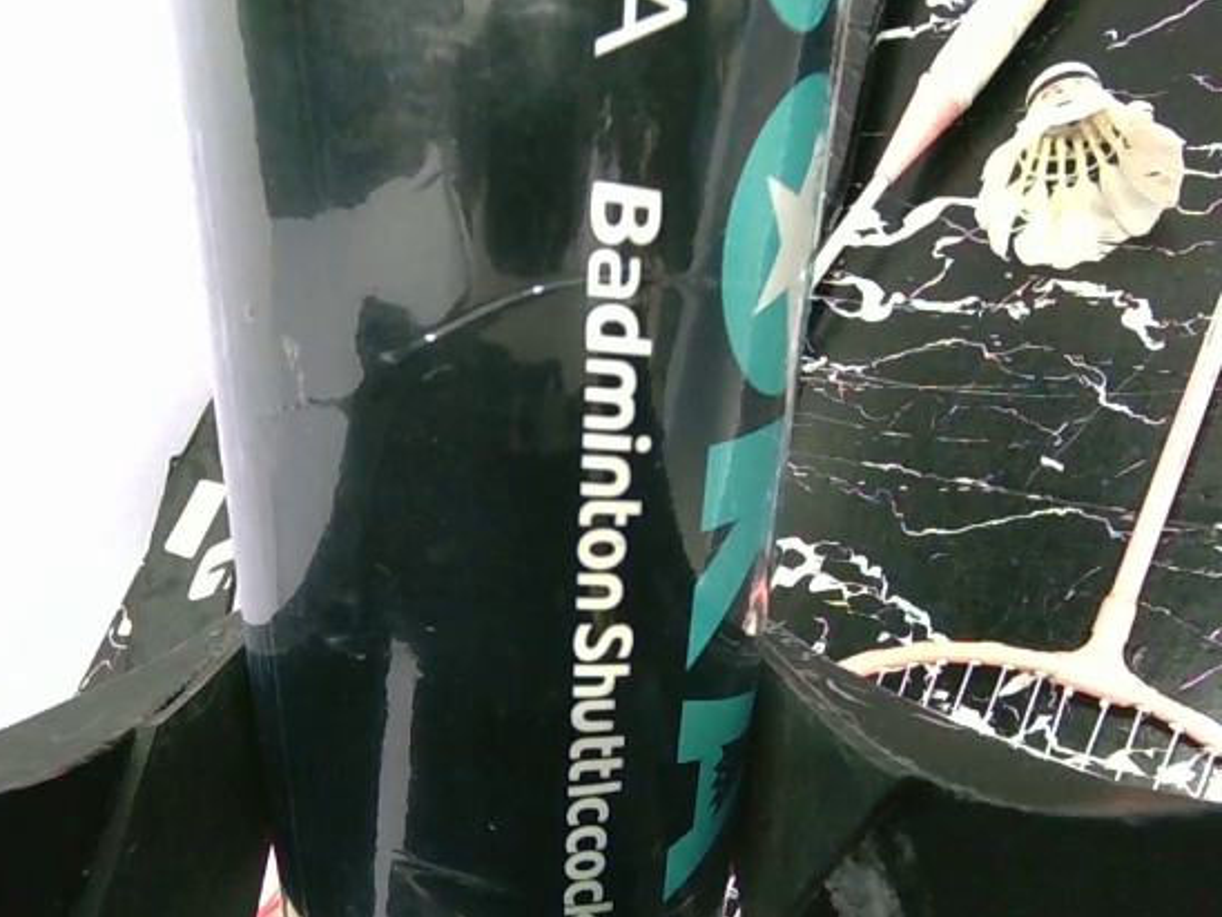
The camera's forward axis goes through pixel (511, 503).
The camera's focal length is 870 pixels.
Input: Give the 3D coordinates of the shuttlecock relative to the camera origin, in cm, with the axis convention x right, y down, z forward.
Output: (22.3, -12.7, 33.4)
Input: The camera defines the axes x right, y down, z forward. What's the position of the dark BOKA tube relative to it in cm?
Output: (0.0, -1.7, 7.4)
